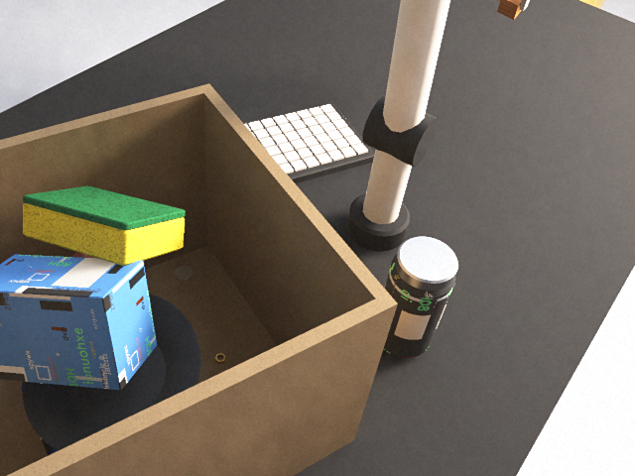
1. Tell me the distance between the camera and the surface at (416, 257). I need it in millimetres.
Approximately 644 mm.
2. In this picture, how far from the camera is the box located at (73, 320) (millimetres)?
About 477 mm from the camera.
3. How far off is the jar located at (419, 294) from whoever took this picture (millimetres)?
638 mm.
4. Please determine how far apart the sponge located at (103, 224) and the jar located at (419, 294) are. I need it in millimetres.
I'd say 295 mm.
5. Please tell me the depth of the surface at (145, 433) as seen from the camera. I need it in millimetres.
Maybe 412 mm.
